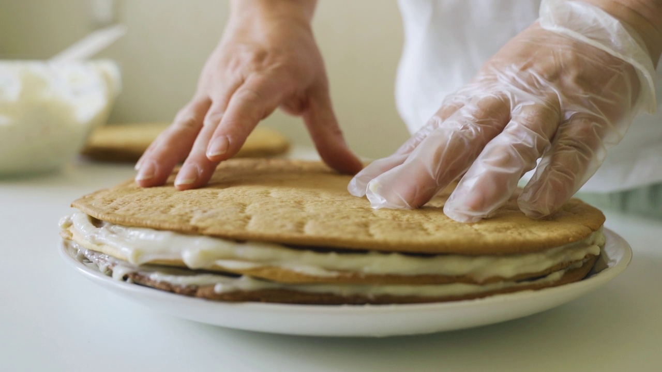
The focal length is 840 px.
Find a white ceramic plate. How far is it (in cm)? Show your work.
Pixel: (366, 312)
Edges: (76, 268), (624, 268)
Apparent size = 624 - 76 = 548 px
True size ~ 26.0 cm
Depth = focal length * true size / apparent size = 840 * 26.0 / 548 = 39.9 cm
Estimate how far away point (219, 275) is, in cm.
41.5
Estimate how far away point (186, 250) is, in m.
0.42
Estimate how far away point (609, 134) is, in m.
0.54
